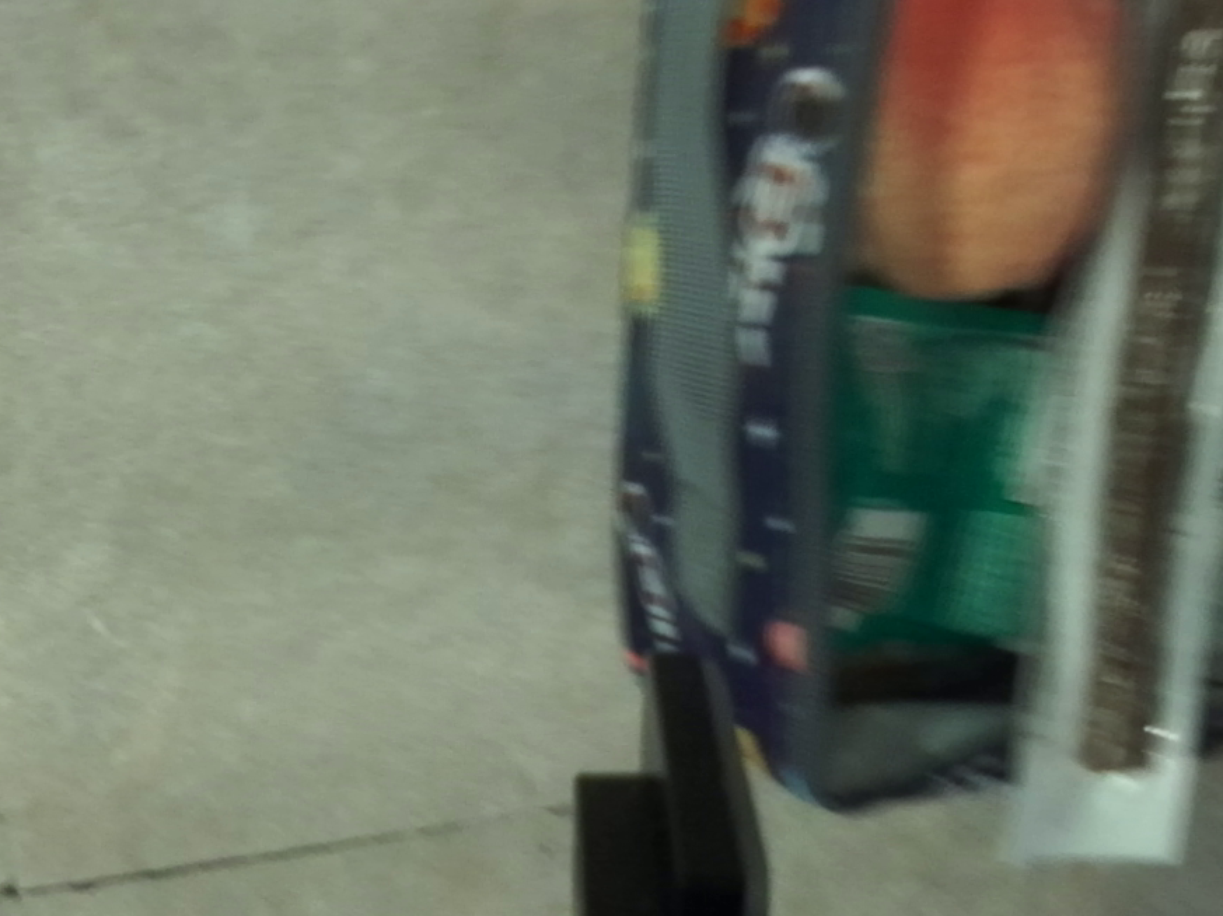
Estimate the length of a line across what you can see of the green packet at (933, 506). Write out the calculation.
Physical size: about 6.7 cm
Edge pixels: (930, 648), (939, 302)
Size in the image = sqrt((939 - 930)^2 + (648 - 302)^2) = 346 px
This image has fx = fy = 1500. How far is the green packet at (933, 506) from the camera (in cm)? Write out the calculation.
Distance = focal length * physical size / size in the image = 1500 * 6.7 / 346 = 29.0 cm
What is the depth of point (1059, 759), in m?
0.286
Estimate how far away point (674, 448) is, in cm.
28.4
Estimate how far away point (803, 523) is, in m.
0.255
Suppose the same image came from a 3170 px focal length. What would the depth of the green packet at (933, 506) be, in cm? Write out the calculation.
Distance = focal length * physical size / size in the image = 3170 * 6.7 / 346 = 61.4 cm
